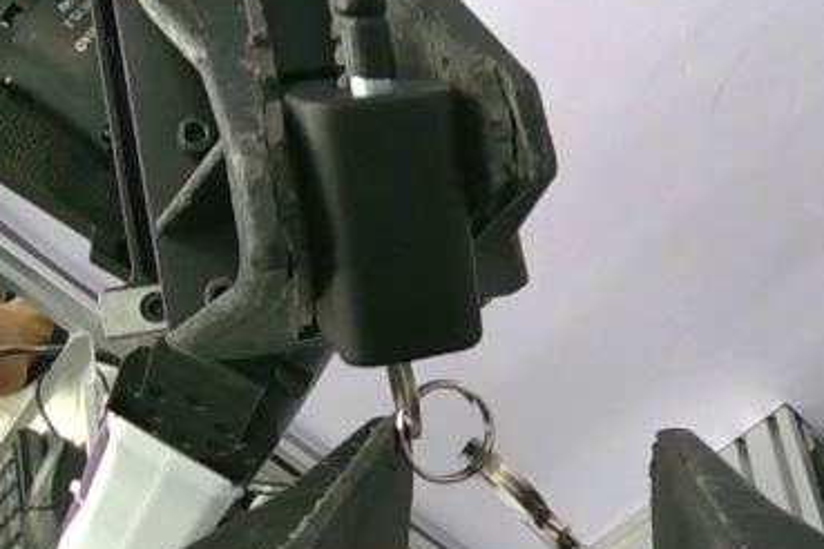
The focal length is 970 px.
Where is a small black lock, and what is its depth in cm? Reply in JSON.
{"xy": [374, 143], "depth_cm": 10.2}
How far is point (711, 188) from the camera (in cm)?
64.6
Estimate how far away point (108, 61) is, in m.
0.189
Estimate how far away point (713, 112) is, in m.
0.620
